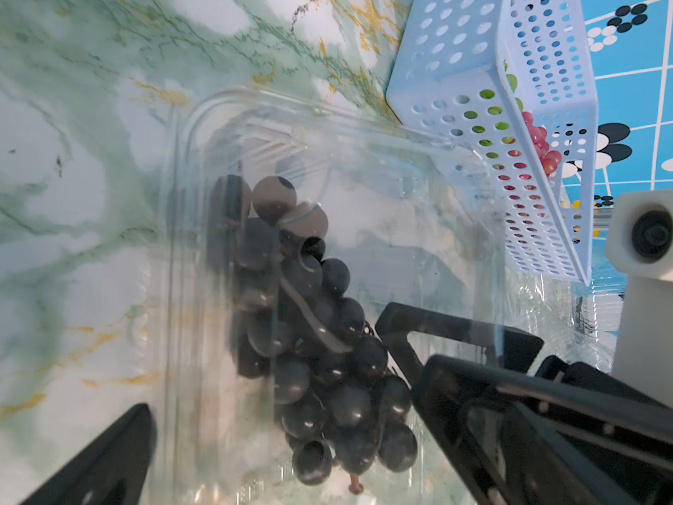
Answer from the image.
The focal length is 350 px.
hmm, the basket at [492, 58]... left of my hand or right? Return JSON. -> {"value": "right"}
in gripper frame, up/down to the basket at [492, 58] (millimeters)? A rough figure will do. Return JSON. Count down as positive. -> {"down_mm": -74}
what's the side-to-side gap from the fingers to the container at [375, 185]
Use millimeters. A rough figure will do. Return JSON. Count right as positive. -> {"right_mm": 39}
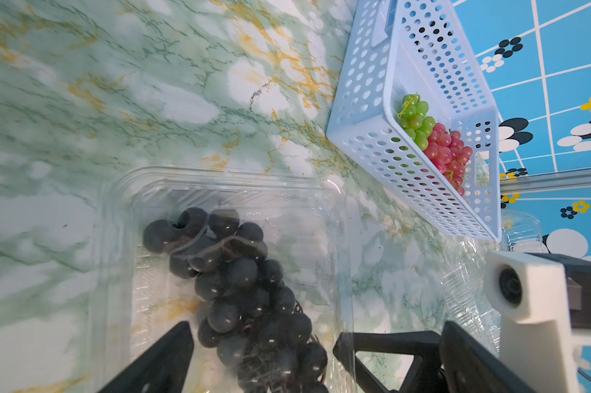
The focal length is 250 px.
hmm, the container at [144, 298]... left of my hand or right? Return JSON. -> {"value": "left"}
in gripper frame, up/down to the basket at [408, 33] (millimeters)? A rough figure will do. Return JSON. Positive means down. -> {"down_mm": -116}
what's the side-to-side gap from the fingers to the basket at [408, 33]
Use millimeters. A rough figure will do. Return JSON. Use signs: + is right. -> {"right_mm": 151}
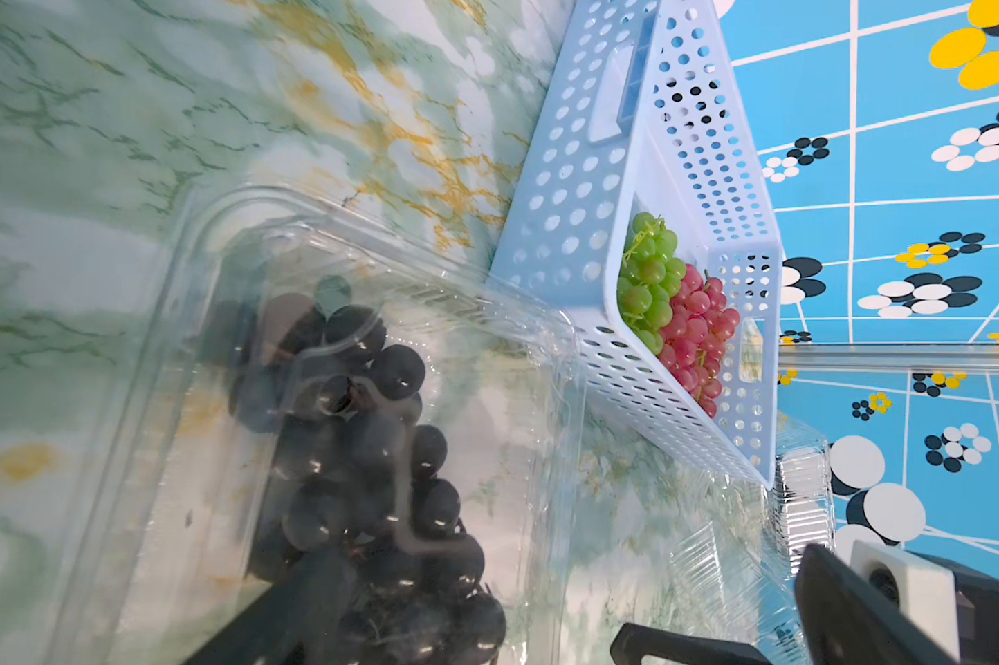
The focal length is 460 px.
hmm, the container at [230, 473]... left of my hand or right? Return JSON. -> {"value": "left"}
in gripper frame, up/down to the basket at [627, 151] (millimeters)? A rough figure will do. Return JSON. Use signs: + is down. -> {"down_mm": -53}
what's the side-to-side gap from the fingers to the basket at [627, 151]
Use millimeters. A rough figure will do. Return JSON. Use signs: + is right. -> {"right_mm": 30}
